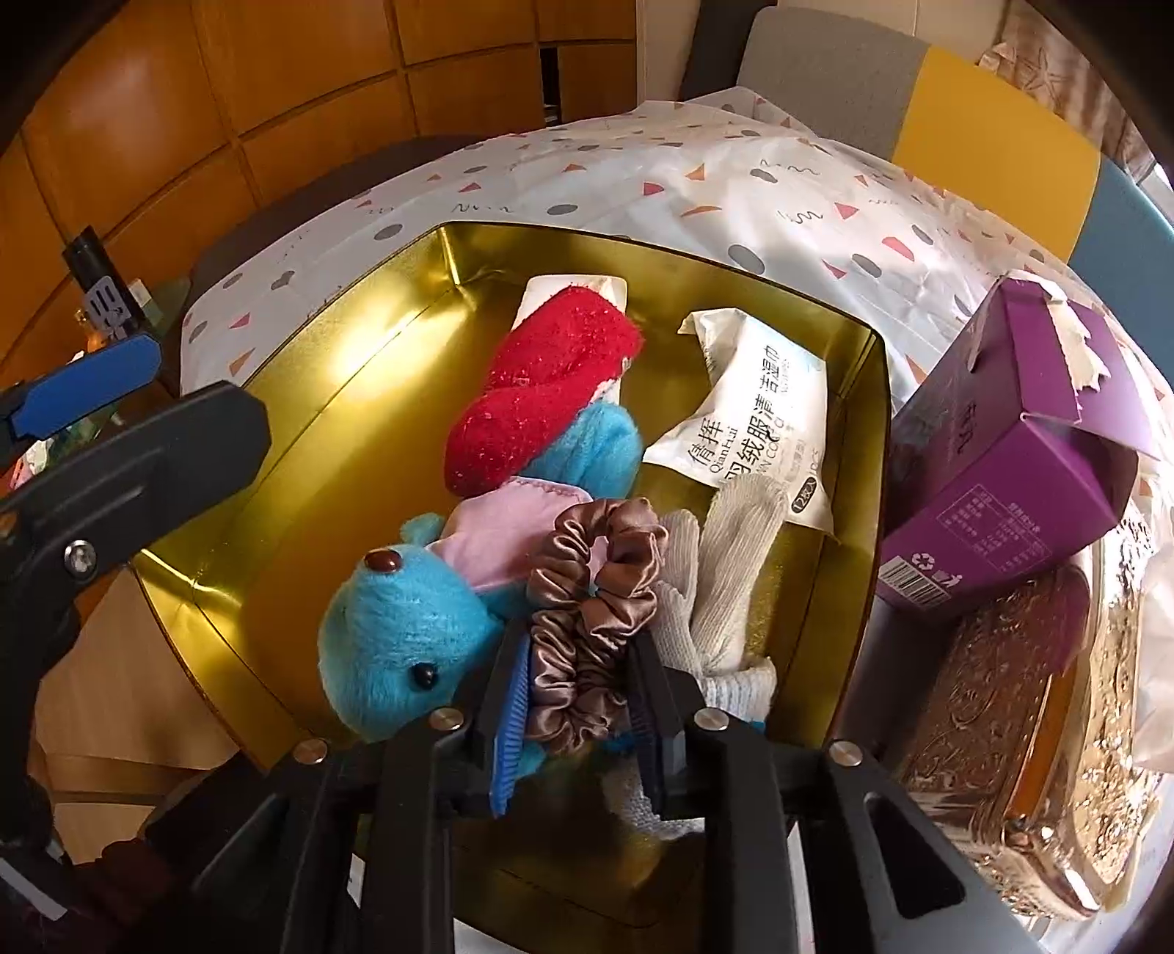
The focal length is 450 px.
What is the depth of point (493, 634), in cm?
11.7
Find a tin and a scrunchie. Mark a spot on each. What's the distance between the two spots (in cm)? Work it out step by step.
Tin: pixel (874, 412), depth ≈ 16.1 cm
Scrunchie: pixel (588, 610), depth ≈ 10.9 cm
Offset in the image plane ≈ 14.3 cm
Depth offset = 16.1 - 10.9 = 5.2 cm
Distance = √(offset in the image plane² + depth offset²) = √(14.3² + 5.2²) = 15.2 cm
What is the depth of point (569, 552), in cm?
11.9
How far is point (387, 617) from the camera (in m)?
0.104
